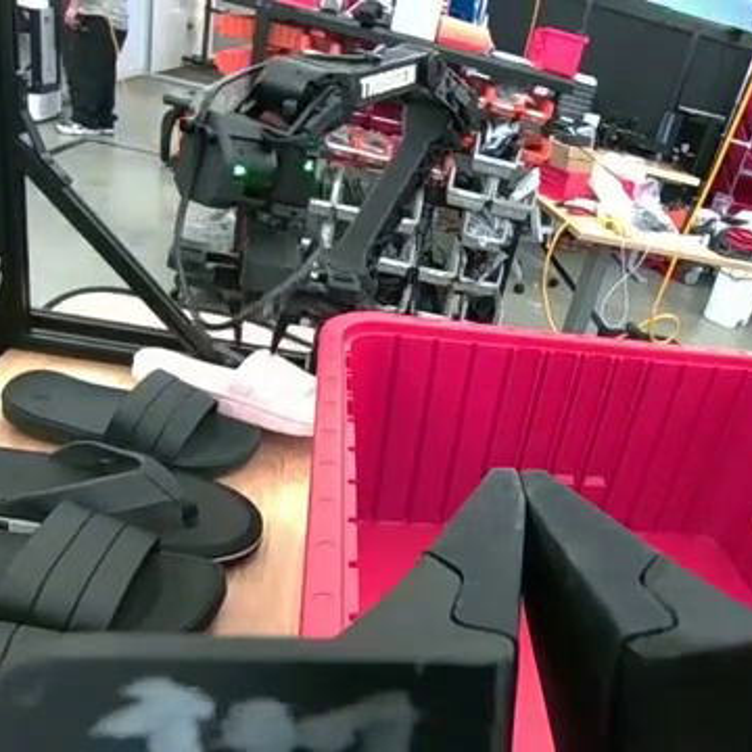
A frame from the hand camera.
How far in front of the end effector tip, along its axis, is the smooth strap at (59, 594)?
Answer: 25.3cm from the fingertips.
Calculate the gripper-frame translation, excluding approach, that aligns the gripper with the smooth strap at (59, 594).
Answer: The offset is 25.7cm to the left and 21.9cm down.
